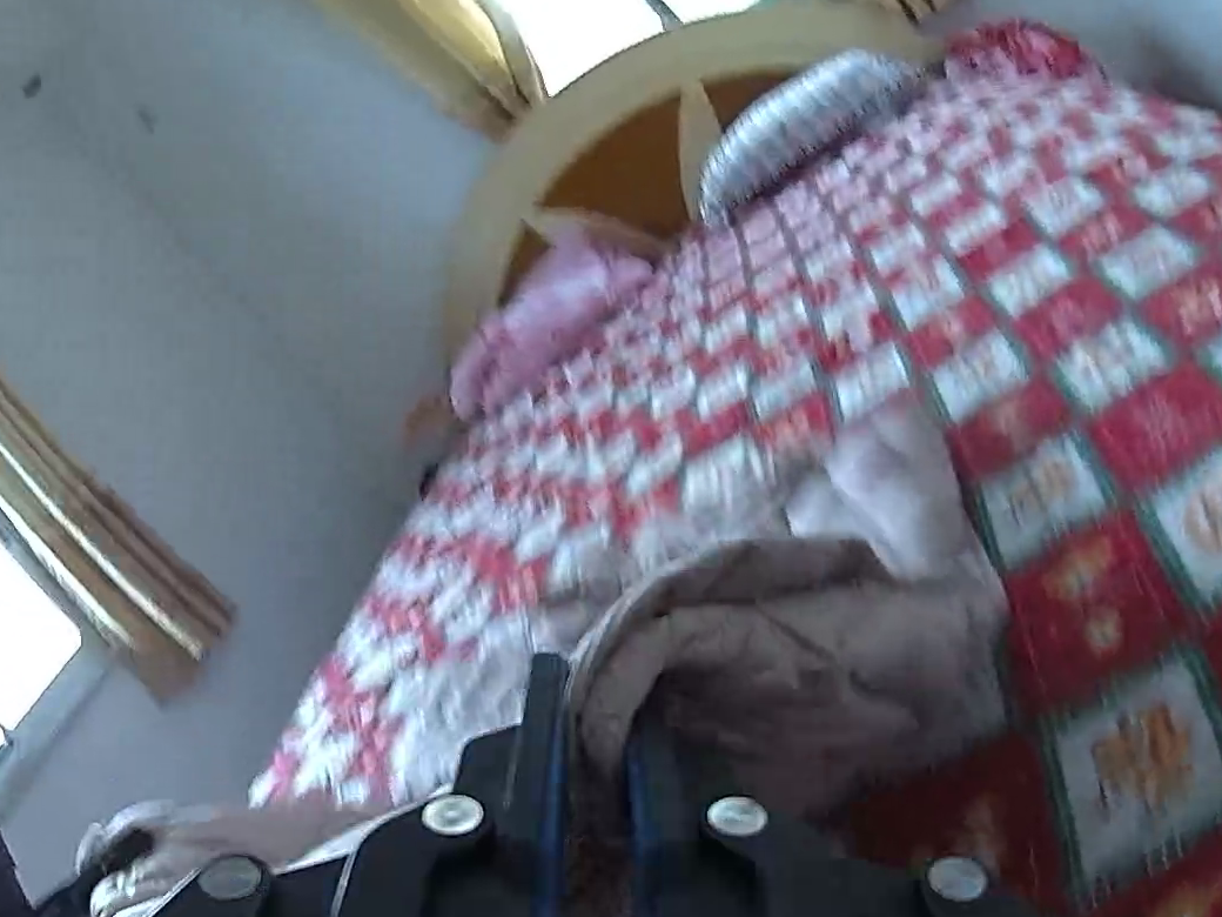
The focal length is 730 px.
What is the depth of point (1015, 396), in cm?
43.8
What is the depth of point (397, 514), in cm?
246.8
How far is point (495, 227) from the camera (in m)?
1.948
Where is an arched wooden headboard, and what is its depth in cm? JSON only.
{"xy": [620, 140], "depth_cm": 171.9}
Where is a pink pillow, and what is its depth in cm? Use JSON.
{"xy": [582, 278], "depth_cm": 163.5}
